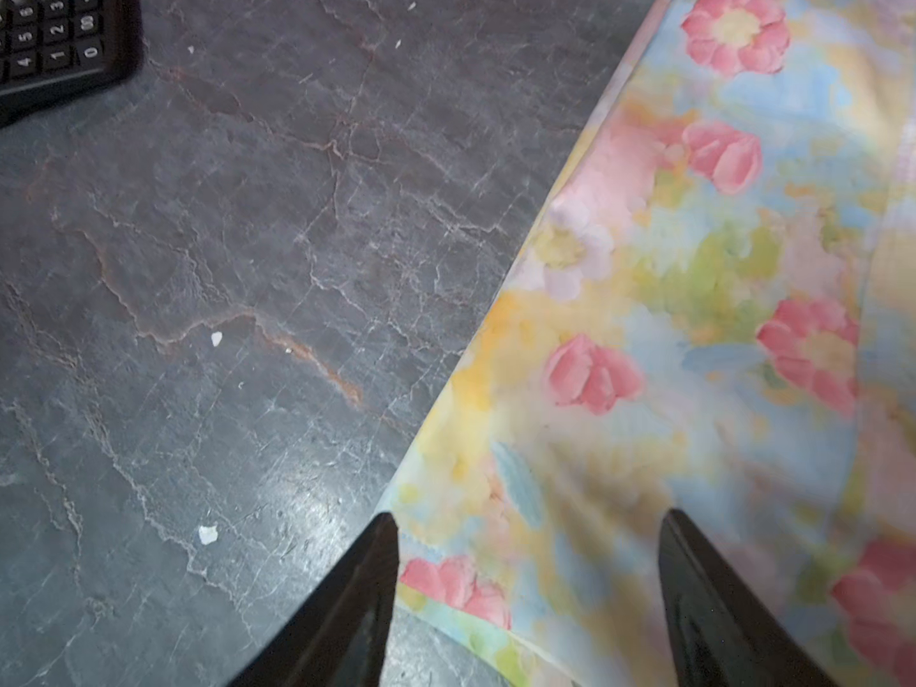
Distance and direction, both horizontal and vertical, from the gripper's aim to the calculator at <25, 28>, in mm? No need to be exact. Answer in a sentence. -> Aligning the claw with the calculator at <25, 28> in the gripper's frame takes 309 millimeters to the left and 108 millimeters up.
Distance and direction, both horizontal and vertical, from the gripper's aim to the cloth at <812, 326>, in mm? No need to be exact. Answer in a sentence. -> Aligning the claw with the cloth at <812, 326> in the gripper's frame takes 104 millimeters to the right and 9 millimeters up.
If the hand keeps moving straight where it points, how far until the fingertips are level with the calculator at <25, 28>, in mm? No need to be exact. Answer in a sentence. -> Along the gripper's pointing direction, the calculator at <25, 28> lies ahead of the fingertips by 239 millimeters.
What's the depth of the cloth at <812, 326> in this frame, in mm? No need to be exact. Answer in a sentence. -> In camera coordinates, the cloth at <812, 326> has a depth of 156 millimeters.
